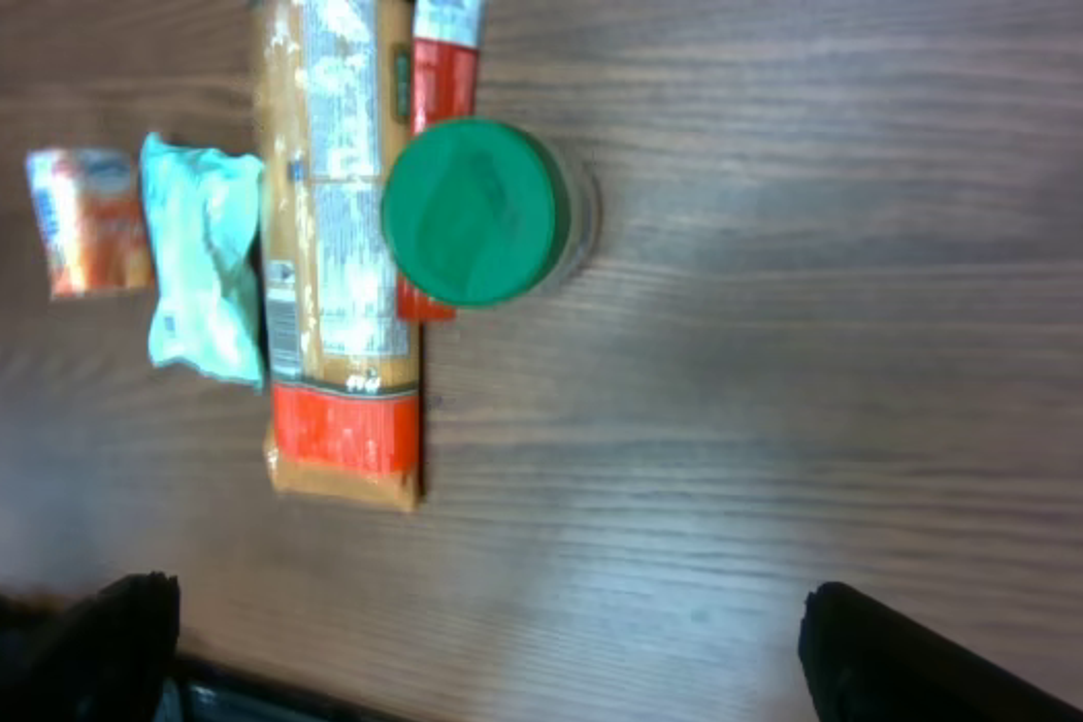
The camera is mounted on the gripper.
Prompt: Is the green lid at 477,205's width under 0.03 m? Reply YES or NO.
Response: NO

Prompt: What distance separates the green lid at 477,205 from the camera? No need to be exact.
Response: About 23 cm

